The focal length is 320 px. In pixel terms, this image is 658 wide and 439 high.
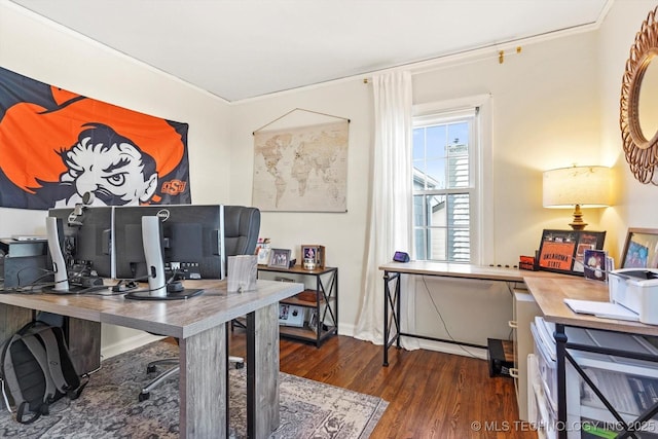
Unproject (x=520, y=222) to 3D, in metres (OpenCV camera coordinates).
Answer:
(1.54, 0.02, 2.55)

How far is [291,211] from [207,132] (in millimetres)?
1333

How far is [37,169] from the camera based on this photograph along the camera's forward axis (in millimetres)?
2242

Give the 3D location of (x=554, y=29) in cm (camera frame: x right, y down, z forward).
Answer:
(171, -144, 242)

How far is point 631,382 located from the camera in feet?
4.01

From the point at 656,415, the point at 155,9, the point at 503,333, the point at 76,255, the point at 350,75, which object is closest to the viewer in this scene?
the point at 656,415

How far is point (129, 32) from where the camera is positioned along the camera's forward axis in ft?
8.09

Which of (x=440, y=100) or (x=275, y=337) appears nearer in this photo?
(x=275, y=337)

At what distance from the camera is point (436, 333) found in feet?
9.28

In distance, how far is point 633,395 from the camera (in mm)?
1206

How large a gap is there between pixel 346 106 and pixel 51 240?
2.60 metres

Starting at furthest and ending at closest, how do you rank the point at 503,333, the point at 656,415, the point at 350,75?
1. the point at 350,75
2. the point at 503,333
3. the point at 656,415

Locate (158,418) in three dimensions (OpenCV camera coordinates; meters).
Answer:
(-0.99, 1.15, 1.84)

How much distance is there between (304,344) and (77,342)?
174 cm

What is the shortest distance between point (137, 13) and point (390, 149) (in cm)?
220

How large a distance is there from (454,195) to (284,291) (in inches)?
75.0

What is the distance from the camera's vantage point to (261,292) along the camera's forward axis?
65.2 inches

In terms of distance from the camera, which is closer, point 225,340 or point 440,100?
point 225,340

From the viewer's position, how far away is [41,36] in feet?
7.47

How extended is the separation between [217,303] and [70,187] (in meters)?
1.89

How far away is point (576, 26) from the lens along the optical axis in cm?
238

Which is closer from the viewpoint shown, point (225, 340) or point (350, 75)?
point (225, 340)

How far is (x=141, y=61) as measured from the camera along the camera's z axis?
290 centimetres
